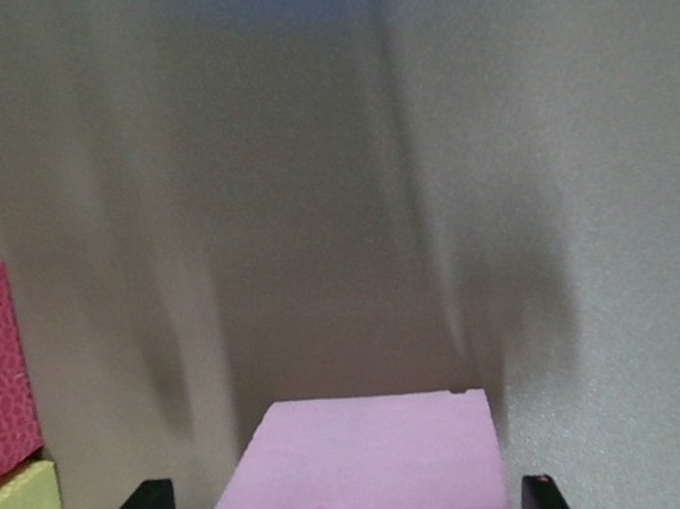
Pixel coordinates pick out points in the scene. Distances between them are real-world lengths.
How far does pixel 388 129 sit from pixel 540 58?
44 millimetres

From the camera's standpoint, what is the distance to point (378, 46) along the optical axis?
0.517ft

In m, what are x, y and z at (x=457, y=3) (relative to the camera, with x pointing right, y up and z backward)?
(0.031, 0.066, -0.153)

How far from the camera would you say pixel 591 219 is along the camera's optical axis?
15.6 cm

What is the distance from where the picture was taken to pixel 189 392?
0.181 meters

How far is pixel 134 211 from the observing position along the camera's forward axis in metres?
0.175

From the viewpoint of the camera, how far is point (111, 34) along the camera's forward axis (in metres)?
0.168

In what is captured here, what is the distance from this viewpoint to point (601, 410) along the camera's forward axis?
164 millimetres

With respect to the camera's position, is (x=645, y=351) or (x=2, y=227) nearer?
(x=645, y=351)

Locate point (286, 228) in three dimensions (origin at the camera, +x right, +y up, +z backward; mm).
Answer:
(-15, 7, -169)

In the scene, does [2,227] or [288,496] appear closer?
[288,496]

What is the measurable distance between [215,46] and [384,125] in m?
0.051

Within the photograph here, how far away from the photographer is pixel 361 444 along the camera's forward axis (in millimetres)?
146

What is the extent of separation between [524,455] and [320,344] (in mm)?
69

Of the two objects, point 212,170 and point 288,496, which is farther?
point 212,170

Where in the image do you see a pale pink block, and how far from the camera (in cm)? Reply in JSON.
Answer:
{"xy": [362, 503], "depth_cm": 12.0}

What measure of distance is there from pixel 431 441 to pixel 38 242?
128mm

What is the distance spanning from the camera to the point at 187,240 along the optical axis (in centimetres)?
17.4
